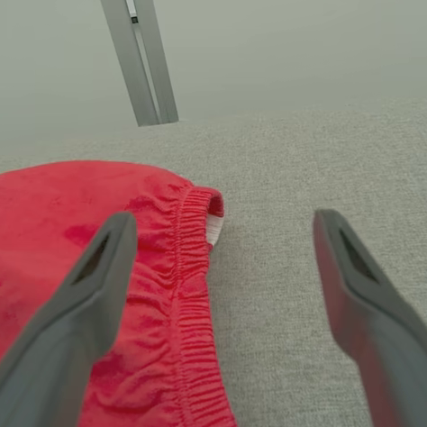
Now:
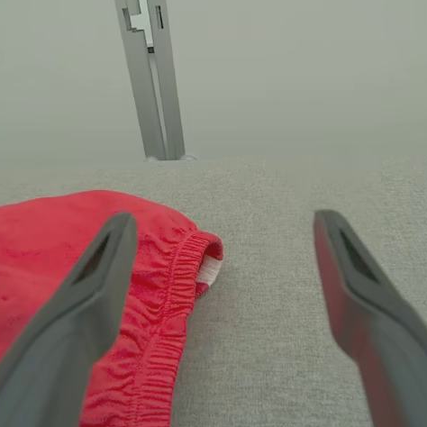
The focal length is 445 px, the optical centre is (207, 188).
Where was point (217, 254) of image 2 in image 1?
[218, 211]
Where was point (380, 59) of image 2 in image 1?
out of view
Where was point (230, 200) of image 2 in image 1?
[226, 158]
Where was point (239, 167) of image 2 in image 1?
[234, 123]
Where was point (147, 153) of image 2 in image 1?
[139, 122]
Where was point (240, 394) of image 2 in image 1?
[251, 360]
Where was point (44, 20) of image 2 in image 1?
out of view
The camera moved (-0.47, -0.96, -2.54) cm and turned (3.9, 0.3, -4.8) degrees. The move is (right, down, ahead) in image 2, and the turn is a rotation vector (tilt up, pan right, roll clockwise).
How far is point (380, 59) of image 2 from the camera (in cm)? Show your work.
Match in image 1: out of view, so can't triangulate
Depth ≈ 70.2 cm
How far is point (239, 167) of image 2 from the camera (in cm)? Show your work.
Match in image 1: (234, 123)
Lens distortion: small
With the camera's turn undone = (234, 123) rotated by (-3.9, -0.3, 4.8) degrees = (236, 156)
Disparity in y = 156 - 167 = -11 px
Pixels from centre = 156 - 188 = -32 px
Depth = (focal length · move down - pixels from centre · move ahead) / disparity = (445 · (-0.96) - (-32) · (-2.54)) / (-11) = (-427.2 - 81.28) / (-11) = -508.48 / (-11) = 46.2 cm
